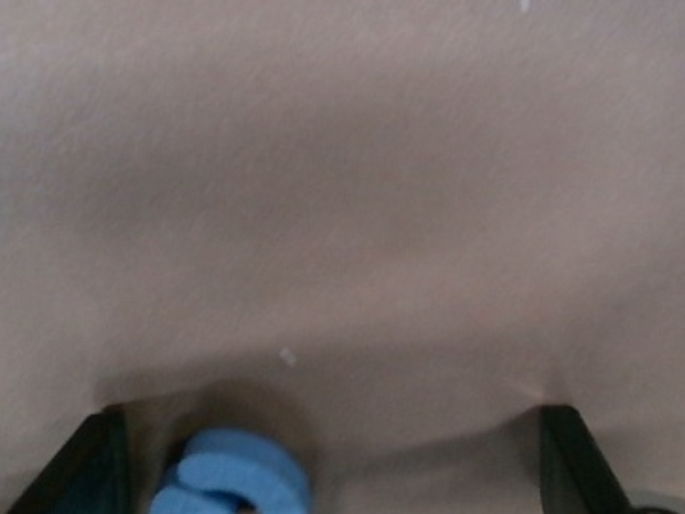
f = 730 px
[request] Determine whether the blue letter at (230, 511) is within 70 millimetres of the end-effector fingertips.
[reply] Yes.
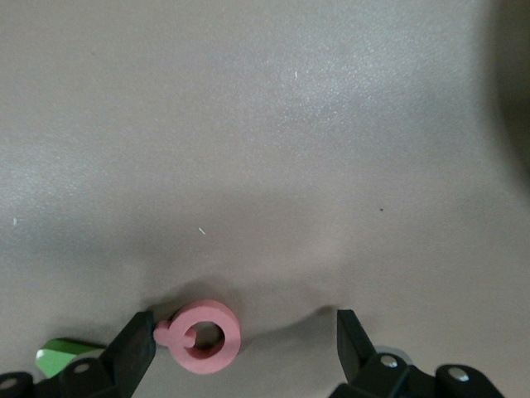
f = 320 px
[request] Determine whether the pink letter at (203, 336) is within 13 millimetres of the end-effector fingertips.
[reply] No.
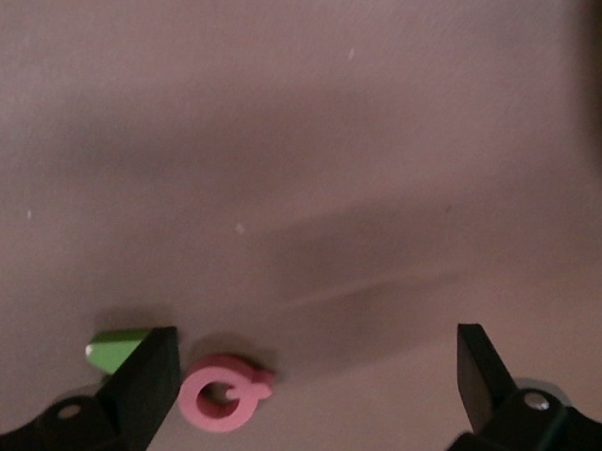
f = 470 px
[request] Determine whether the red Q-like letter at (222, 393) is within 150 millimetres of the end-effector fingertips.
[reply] Yes.
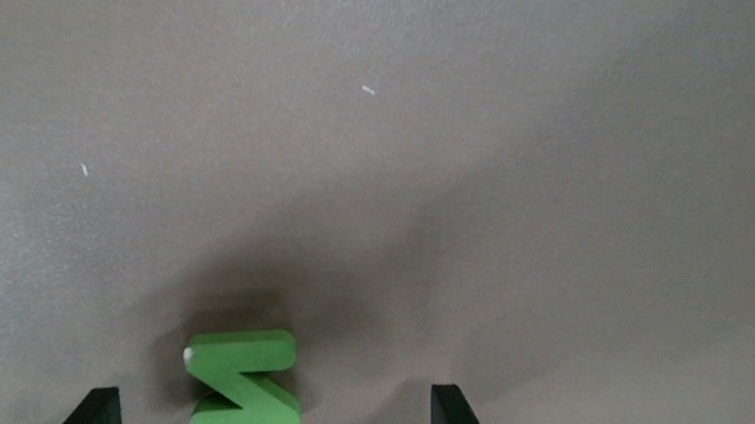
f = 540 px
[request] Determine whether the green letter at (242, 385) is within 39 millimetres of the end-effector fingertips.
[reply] Yes.
